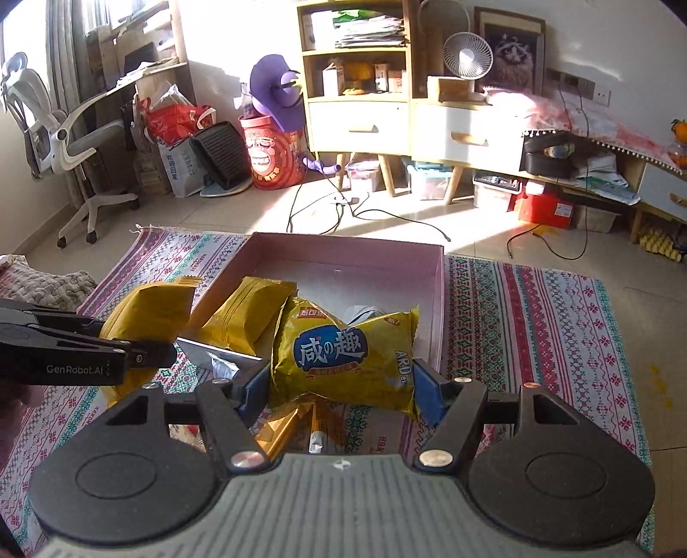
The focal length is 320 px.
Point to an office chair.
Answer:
(65, 142)

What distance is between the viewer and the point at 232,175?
53.47 inches

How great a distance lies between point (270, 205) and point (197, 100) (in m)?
0.853

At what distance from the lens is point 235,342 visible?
293 millimetres

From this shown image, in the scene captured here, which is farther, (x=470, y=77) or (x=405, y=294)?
(x=470, y=77)

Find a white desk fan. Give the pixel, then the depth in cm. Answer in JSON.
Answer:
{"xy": [467, 56], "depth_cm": 82.1}

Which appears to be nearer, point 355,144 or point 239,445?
point 239,445

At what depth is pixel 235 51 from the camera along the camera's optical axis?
1.154 meters

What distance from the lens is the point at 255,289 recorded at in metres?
0.331

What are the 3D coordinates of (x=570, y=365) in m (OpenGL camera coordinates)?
(0.247, -0.079, -0.274)

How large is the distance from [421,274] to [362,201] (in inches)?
34.94

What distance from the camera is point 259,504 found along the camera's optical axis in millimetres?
43

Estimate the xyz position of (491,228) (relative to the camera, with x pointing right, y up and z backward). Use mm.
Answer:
(538, 228, -1039)

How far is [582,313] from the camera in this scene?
0.325 m

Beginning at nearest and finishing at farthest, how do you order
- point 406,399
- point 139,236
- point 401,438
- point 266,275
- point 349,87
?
point 406,399
point 401,438
point 266,275
point 139,236
point 349,87

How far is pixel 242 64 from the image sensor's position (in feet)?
3.926

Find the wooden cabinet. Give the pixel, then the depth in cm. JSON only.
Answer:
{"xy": [365, 125], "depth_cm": 102.3}

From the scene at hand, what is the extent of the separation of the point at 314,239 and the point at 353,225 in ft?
2.356

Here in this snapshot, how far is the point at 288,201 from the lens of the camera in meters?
1.263

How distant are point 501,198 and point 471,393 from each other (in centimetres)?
120.3
